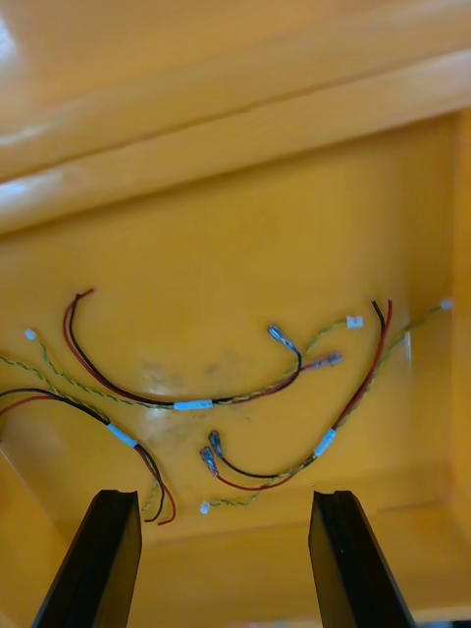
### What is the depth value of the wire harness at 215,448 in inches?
10.2 in

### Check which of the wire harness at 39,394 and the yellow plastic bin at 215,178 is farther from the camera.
the wire harness

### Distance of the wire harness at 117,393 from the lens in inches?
9.3 in

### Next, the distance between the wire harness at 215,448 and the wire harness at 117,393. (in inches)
3.0 in

